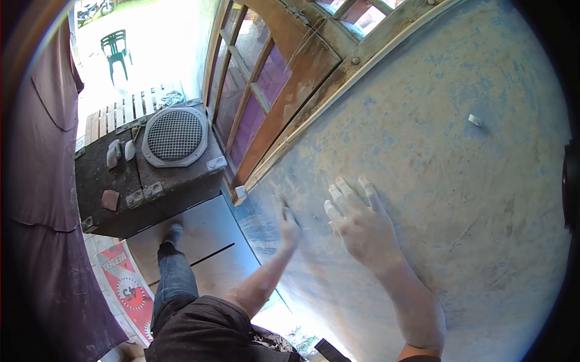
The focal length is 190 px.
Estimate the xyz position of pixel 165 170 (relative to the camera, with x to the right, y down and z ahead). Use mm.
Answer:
(-555, -70, 663)

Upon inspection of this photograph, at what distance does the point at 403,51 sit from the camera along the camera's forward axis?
15.8cm

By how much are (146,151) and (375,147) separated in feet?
2.858

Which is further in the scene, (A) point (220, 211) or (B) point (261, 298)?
(A) point (220, 211)

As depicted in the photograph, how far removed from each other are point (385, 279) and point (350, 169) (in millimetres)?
199

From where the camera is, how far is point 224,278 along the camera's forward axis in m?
1.082

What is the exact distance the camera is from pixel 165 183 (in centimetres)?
65.5

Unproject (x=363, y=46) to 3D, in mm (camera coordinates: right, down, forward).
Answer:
(101, -203, 197)

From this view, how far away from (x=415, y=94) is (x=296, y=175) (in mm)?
337

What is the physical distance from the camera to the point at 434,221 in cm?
21.0

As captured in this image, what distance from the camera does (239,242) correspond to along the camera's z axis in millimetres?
1248

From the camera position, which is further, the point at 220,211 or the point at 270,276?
the point at 220,211

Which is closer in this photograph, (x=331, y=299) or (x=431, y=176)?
(x=431, y=176)

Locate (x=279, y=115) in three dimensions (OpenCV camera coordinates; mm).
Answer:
(-34, -169, 417)

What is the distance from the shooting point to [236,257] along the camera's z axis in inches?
46.93

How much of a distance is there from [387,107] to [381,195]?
13.9 cm

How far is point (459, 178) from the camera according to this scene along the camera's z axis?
0.161 metres

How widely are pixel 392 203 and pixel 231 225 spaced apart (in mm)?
1195

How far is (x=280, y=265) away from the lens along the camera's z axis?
0.464 metres

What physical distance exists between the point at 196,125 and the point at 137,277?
1119 millimetres

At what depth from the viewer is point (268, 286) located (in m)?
0.417

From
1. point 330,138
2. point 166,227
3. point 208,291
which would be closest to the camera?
point 330,138

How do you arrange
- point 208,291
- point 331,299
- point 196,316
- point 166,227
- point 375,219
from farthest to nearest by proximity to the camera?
1. point 166,227
2. point 208,291
3. point 331,299
4. point 375,219
5. point 196,316
